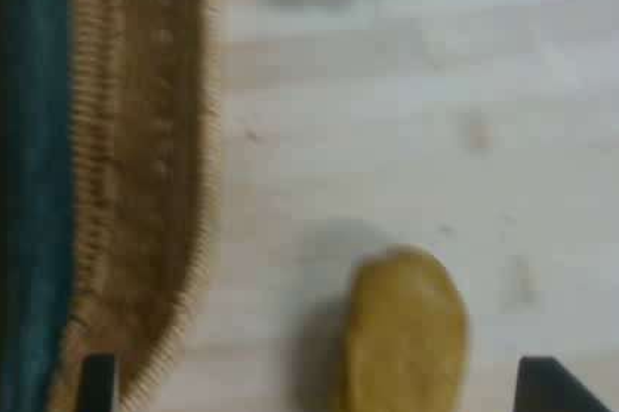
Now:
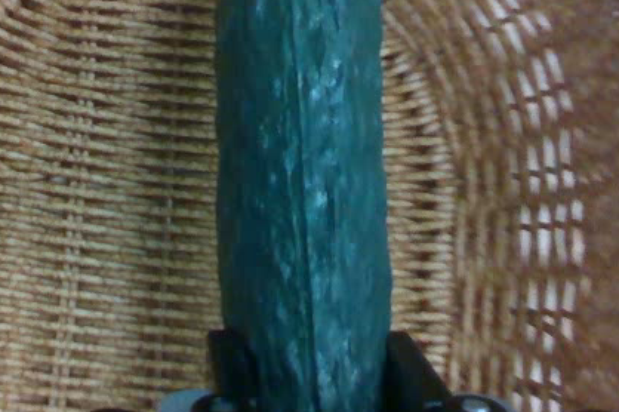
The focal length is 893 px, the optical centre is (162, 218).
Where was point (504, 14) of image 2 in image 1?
out of view
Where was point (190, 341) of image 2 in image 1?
out of view
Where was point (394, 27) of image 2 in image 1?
out of view
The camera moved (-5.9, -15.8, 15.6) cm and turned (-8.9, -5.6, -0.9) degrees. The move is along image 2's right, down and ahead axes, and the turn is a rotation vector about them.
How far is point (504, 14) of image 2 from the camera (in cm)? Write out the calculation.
Match in image 1: out of view, so can't triangulate
Depth by eye ≈ 23.7 cm
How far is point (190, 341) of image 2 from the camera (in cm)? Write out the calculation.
Match in image 1: out of view, so can't triangulate
Depth by eye ≈ 26.3 cm
